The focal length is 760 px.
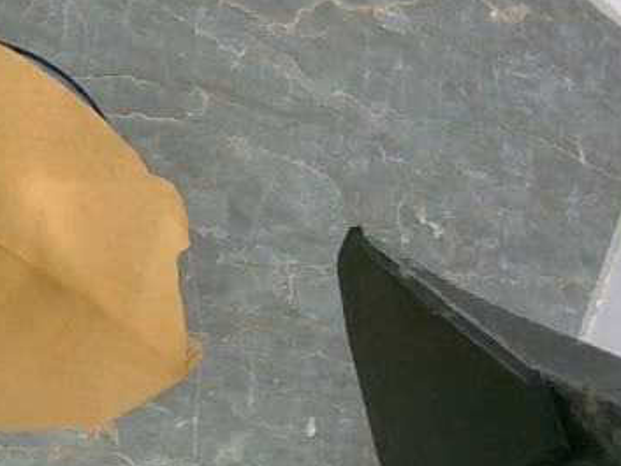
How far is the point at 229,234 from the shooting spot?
0.44 metres

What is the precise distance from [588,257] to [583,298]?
0.093ft

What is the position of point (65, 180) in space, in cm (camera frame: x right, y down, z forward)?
(-5.3, -1.1, 15.9)

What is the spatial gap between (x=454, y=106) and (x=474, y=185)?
2.12 inches

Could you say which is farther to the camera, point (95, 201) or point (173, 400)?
point (173, 400)

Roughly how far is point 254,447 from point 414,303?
344 millimetres

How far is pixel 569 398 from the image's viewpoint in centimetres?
8.1

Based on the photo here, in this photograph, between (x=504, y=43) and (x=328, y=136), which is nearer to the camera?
(x=328, y=136)

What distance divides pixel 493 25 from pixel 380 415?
1.543 feet

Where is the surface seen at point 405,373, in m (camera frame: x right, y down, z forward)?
(0.013, 0.021, 0.121)

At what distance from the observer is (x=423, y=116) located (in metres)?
0.52

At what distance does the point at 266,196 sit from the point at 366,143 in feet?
0.26

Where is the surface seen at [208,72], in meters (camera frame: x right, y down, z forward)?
(-0.061, -0.095, 0.447)

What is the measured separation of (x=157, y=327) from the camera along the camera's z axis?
0.577ft

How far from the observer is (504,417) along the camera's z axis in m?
0.09

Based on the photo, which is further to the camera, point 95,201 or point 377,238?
point 377,238

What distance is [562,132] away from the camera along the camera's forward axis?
574 mm

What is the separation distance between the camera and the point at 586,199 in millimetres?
578

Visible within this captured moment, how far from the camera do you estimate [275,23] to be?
472 millimetres

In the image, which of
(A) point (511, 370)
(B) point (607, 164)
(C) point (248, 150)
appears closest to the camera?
(A) point (511, 370)

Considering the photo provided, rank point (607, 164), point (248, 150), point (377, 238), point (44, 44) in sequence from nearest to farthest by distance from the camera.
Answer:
point (44, 44)
point (248, 150)
point (377, 238)
point (607, 164)

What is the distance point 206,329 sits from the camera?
0.43 meters

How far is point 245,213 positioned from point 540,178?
22.2cm
